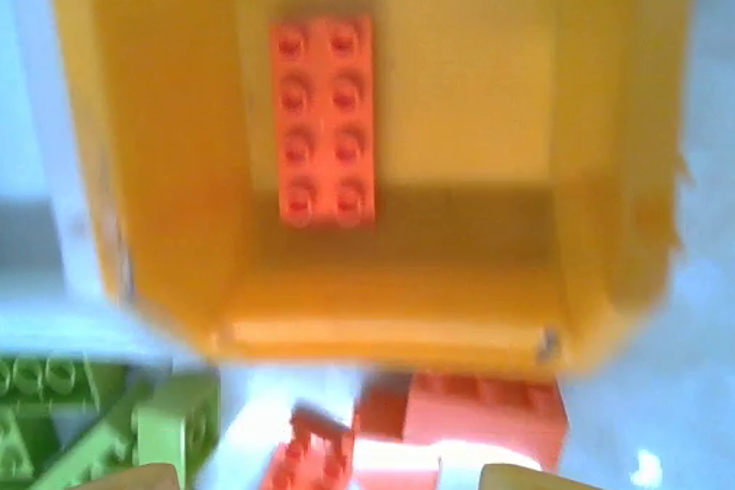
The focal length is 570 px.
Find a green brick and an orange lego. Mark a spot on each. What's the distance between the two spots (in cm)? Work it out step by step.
Green brick: pixel (7, 444), depth ~ 24.3 cm
Orange lego: pixel (320, 57), depth ~ 17.2 cm
Difference in the image plane ~ 19.3 cm
Depth difference = 24.3 - 17.2 = 7.1 cm
Straight-line distance = sqrt(difference in the image plane**2 + depth difference**2) = sqrt(19.3**2 + 7.1**2) = 20.6 cm
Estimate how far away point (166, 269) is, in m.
0.149
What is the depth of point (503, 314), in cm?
15.6
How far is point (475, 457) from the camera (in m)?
0.178
